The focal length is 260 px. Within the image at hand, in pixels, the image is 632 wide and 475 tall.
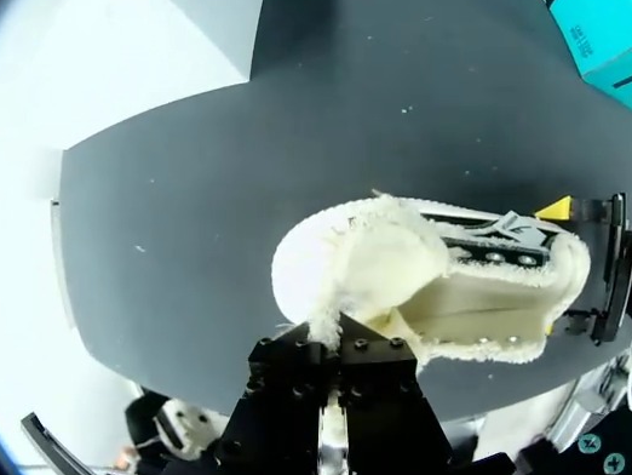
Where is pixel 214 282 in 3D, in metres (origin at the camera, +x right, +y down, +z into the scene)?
(-0.095, 0.043, 0.226)

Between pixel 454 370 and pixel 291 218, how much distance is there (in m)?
0.211

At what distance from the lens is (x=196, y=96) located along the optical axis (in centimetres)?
20.8

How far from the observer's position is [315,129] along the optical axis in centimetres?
19.6

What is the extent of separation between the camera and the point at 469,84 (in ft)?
0.553

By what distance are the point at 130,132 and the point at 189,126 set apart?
0.099 meters

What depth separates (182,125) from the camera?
0.702 ft

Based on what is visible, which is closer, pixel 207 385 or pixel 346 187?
pixel 346 187

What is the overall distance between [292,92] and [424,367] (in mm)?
275

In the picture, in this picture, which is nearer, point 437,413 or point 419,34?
point 419,34

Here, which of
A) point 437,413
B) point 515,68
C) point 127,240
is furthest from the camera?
point 127,240

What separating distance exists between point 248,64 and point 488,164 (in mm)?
230

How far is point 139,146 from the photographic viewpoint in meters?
0.227

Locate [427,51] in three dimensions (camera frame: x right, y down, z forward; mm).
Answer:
(100, -168, 171)

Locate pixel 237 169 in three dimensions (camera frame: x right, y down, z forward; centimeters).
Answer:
(-6.8, -5.9, 21.0)

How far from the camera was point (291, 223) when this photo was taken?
208 mm

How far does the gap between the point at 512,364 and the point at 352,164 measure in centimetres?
26.5

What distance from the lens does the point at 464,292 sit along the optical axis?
0.153 metres

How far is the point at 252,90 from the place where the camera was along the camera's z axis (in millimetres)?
200

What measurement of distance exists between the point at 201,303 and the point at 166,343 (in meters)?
0.092

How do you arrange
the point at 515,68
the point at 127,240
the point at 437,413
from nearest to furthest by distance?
1. the point at 515,68
2. the point at 437,413
3. the point at 127,240

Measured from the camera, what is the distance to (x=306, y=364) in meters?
0.077
